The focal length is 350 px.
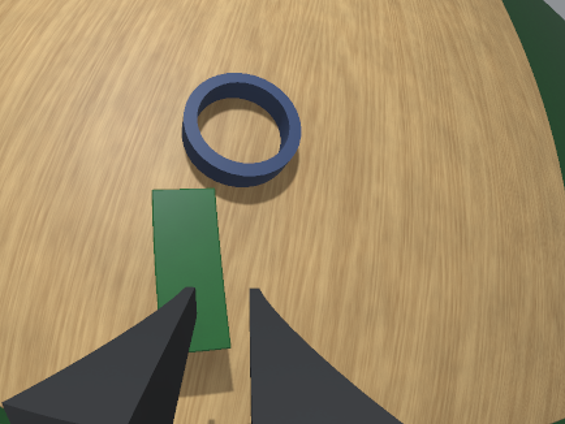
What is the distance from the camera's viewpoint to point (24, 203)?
216 mm

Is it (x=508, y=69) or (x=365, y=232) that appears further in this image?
(x=508, y=69)

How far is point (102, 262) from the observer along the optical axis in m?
0.227

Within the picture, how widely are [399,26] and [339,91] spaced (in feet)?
0.613

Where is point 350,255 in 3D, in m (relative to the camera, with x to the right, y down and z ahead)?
(0.058, 0.037, 0.293)

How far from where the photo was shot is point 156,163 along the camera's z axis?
10.29 inches

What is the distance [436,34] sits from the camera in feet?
1.482

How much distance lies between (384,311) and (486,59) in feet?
1.545

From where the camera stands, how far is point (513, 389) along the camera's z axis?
313 mm

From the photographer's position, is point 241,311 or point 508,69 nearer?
point 241,311

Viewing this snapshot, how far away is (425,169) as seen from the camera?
0.351 metres

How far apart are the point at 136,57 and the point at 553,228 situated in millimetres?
585

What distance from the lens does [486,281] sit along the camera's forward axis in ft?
1.109

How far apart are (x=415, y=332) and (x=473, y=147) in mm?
245

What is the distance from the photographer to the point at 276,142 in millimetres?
301

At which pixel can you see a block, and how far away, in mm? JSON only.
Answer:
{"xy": [192, 260], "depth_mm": 199}

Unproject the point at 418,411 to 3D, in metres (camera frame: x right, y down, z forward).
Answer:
(0.126, 0.184, 0.271)
